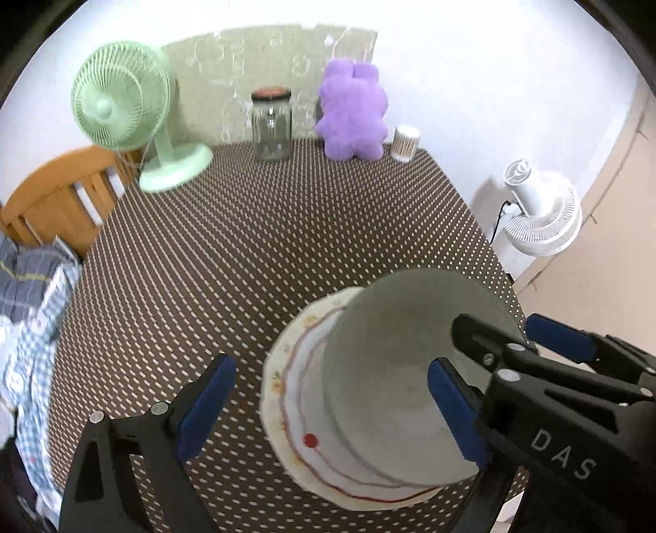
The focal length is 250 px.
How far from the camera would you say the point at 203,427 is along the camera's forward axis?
72 mm

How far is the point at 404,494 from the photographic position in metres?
0.14

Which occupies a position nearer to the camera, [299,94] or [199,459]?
[199,459]

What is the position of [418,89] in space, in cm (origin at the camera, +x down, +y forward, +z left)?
(-44.7, 42.0, -20.1)

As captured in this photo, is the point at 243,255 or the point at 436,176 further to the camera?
the point at 436,176

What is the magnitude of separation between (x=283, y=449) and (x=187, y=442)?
12.6 cm

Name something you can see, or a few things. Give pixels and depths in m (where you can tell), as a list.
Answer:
- small cotton-swab container [406,143]: 0.445 m
- brown tablecloth [254,245]: 0.318 m
- green desk fan [123,107]
- purple plush toy [352,114]: 0.387 m
- glass jar [271,123]

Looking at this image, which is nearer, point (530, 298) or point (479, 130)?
point (479, 130)

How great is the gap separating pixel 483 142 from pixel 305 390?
0.75 m

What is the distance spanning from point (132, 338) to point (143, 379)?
0.06m

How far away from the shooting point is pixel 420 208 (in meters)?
0.39

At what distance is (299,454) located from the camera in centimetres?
15.6

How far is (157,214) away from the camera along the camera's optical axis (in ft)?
1.13

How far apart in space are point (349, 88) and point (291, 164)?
189mm

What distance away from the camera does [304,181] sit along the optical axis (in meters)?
0.41

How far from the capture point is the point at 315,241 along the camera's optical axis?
1.083 feet

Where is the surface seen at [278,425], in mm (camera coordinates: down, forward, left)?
(107, 169, 39)

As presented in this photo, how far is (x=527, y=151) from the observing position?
1.756 ft
